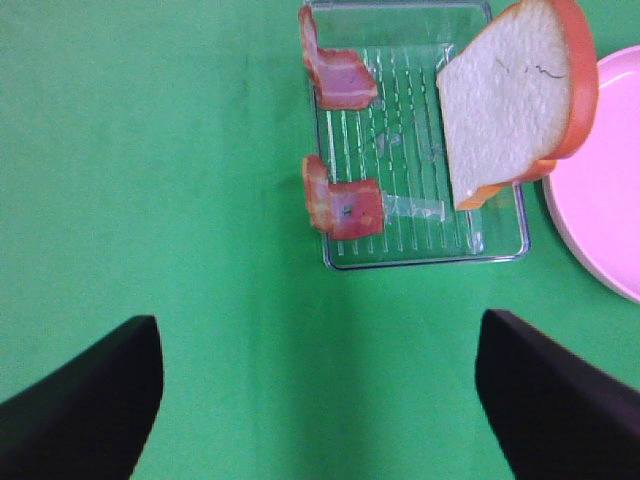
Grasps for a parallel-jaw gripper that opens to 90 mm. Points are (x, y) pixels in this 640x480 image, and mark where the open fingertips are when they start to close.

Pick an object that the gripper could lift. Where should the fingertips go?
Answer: [[282, 203], [347, 198]]

